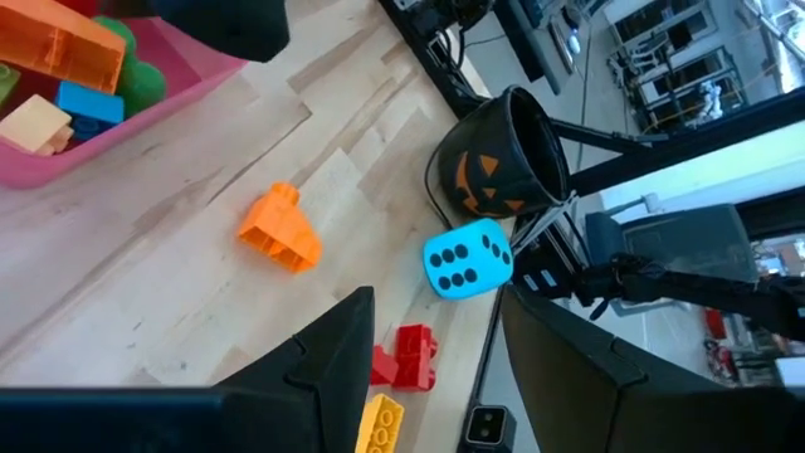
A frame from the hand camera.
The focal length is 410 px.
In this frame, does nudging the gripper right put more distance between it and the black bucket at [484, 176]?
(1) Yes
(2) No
(2) No
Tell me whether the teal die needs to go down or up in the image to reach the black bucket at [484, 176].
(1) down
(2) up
(2) up
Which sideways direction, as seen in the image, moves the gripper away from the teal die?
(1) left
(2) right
(1) left
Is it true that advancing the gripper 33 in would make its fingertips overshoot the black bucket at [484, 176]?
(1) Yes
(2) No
(1) Yes
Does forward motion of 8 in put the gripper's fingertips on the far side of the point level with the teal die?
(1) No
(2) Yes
(1) No
